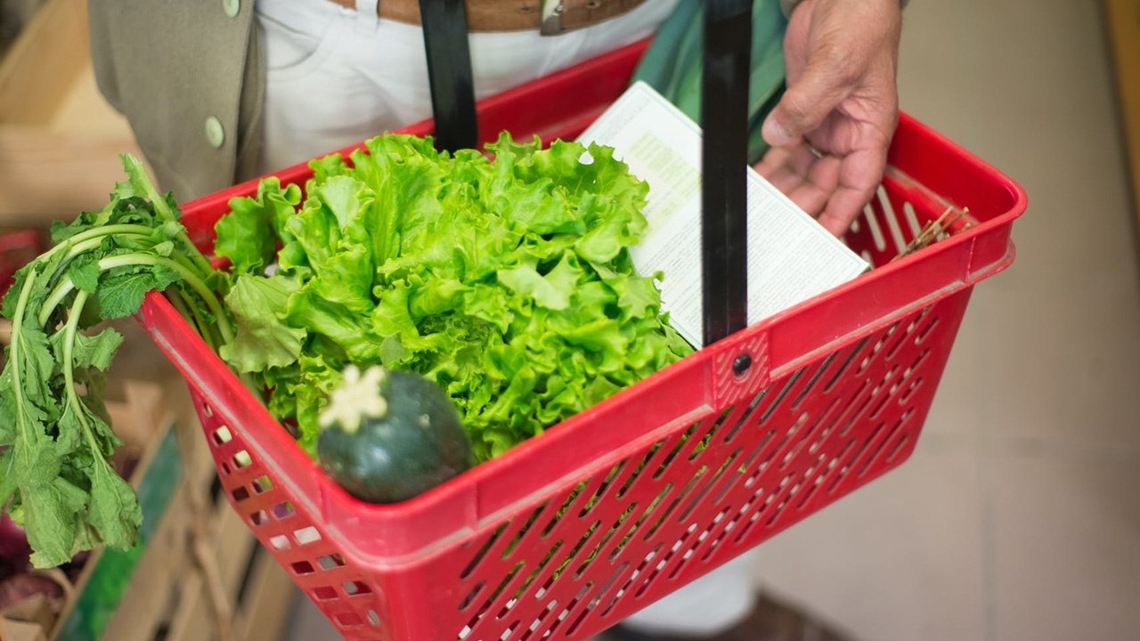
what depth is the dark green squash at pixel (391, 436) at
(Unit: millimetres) Looks like 800 millimetres.
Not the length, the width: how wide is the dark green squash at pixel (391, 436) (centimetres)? Best guess: 7.5 centimetres.
